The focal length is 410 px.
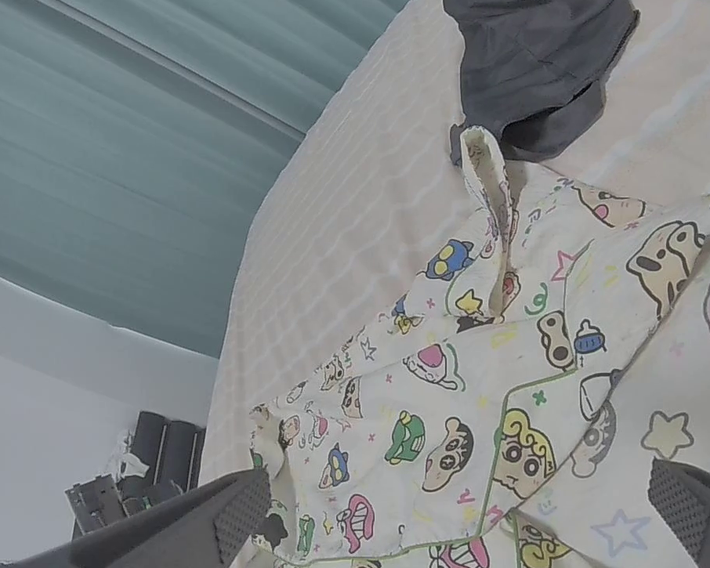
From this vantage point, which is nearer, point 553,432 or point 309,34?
point 553,432

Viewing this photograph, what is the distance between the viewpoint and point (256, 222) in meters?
1.495

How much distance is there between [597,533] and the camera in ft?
0.496

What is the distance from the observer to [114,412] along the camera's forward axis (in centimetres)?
220.8

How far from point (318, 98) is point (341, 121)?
59.6cm

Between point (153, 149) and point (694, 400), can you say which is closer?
point (694, 400)

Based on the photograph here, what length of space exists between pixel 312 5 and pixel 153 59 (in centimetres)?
61.4

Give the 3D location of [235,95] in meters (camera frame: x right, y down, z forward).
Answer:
(-0.475, -0.698, 1.465)

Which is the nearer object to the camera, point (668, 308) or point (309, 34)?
point (668, 308)

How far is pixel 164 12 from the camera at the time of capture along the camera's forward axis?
1.228 meters

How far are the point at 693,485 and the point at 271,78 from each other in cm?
162.8

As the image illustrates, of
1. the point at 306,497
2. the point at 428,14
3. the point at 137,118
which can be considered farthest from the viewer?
the point at 137,118

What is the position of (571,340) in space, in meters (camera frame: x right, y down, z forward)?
(0.113, 0.031, 0.193)

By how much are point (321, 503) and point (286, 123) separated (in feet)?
4.808

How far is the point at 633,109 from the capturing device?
22.0 centimetres

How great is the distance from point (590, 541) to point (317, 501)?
29.7 centimetres

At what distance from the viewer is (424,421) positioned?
293 millimetres

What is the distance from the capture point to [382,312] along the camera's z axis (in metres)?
0.382

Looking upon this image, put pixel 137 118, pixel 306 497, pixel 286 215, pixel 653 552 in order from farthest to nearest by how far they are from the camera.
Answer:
pixel 137 118 → pixel 286 215 → pixel 306 497 → pixel 653 552

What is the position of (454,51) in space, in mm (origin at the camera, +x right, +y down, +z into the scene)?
(132, -338, 523)

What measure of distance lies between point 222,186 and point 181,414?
4.713 ft

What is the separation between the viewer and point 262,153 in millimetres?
1659

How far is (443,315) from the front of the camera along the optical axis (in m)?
0.298
